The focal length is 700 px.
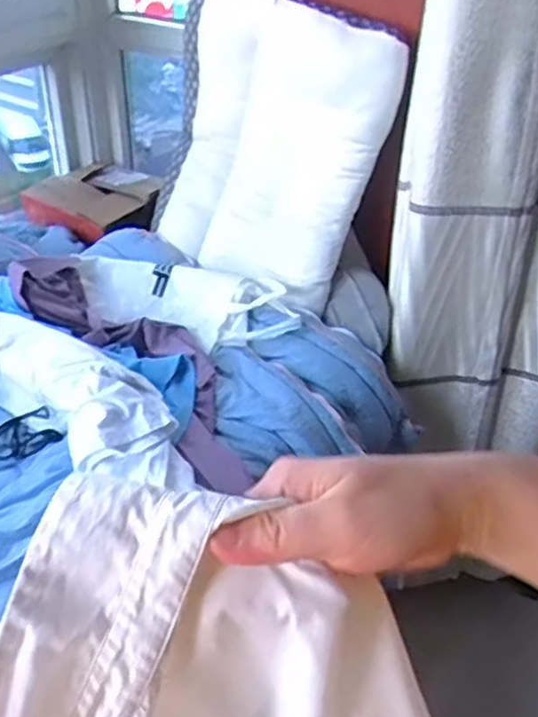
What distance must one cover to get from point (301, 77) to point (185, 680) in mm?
1110

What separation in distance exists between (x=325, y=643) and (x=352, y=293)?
103.2 centimetres

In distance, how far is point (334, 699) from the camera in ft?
1.031

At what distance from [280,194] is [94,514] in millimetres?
1099

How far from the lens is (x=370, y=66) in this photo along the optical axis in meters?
1.136

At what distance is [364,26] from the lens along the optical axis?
3.720 ft

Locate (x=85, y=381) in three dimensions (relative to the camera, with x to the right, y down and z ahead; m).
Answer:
(-0.263, 0.032, 1.006)

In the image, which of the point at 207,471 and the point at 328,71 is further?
the point at 328,71

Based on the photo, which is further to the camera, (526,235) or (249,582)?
(526,235)

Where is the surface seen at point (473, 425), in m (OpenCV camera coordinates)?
(0.426, 0.139, 1.456)

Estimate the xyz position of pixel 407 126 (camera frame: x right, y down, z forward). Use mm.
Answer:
(231, -388, 1165)

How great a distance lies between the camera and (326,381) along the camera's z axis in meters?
1.211

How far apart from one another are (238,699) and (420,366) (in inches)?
42.90

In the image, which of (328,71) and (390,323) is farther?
(390,323)

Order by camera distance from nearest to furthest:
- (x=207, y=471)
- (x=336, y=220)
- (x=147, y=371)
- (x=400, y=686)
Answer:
(x=400, y=686)
(x=207, y=471)
(x=147, y=371)
(x=336, y=220)

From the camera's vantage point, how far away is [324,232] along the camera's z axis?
1283mm

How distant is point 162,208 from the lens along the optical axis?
54.80 inches

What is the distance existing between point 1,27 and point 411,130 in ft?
3.068

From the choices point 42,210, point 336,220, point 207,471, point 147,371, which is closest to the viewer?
point 207,471

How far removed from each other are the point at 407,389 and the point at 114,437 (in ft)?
2.261

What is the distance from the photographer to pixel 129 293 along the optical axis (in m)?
1.293

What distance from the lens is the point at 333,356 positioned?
4.047 ft

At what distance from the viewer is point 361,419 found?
1.229 meters
